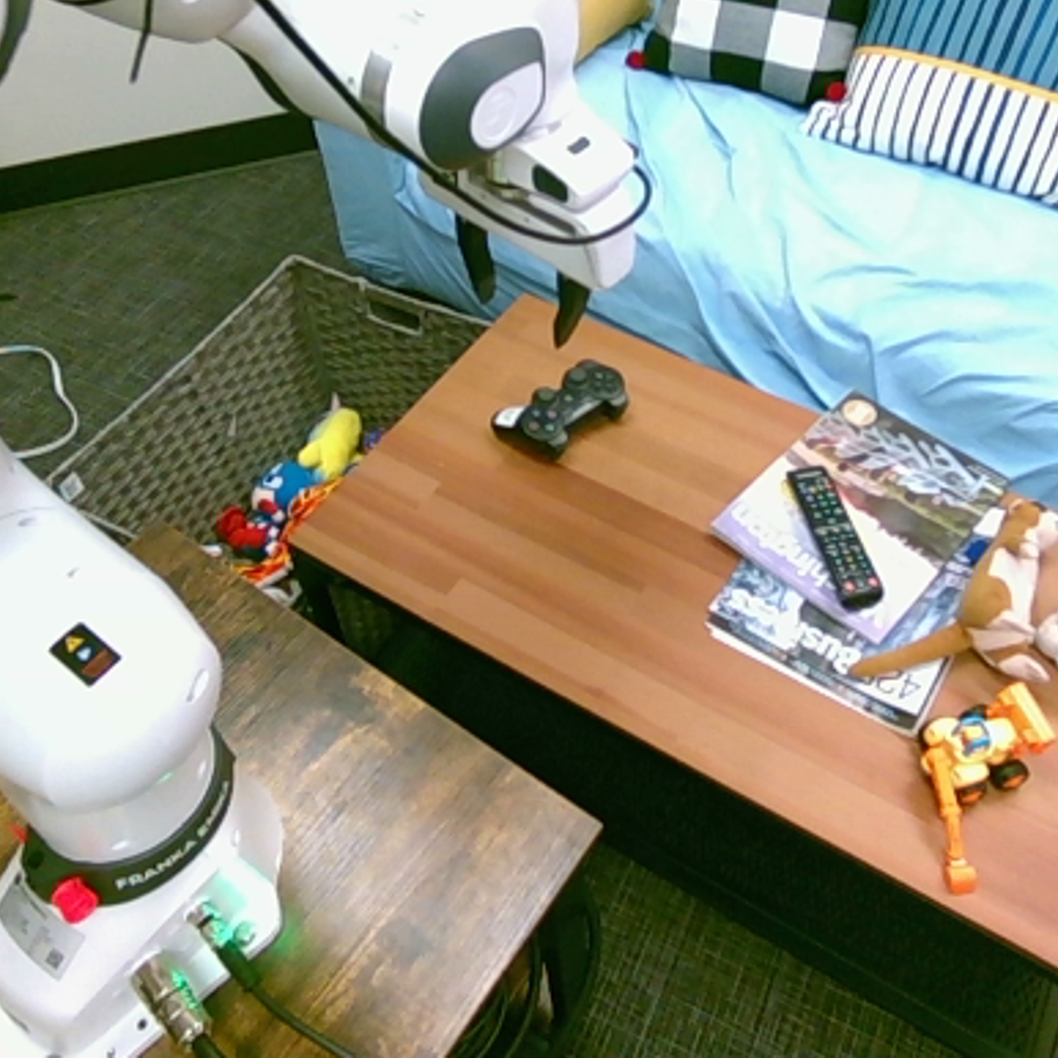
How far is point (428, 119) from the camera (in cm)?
68.2
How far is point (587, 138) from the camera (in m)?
0.813
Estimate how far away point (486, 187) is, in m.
0.878
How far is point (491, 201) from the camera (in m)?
0.882
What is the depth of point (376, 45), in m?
0.693
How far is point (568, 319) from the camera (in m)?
0.928
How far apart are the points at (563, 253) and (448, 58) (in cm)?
21.9
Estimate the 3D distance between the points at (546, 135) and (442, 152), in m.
0.123
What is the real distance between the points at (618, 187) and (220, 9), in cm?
39.6
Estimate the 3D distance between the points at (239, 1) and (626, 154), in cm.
38.3
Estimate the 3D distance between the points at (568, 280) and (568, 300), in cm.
2.1
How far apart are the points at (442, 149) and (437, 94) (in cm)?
3.4
